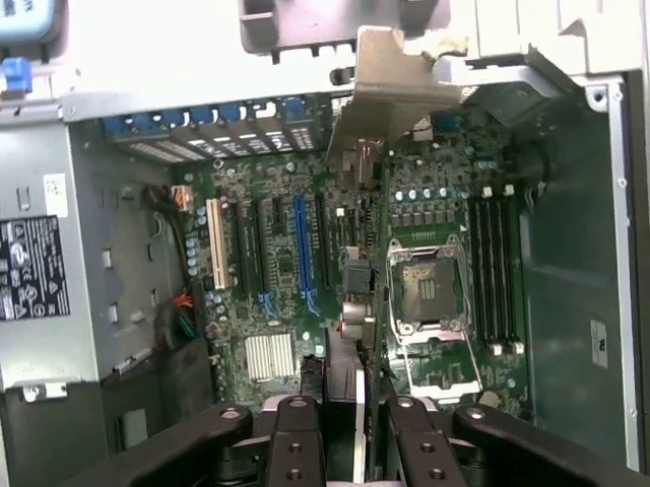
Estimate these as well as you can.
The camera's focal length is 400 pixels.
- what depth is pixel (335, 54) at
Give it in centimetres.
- 39.7 cm
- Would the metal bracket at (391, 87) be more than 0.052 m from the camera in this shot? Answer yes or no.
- yes
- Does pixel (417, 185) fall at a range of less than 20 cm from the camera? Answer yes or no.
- no
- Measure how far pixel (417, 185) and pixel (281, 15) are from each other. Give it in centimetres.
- 21.3 cm
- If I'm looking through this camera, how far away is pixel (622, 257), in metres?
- 0.231 m
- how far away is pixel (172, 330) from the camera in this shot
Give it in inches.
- 13.2 in
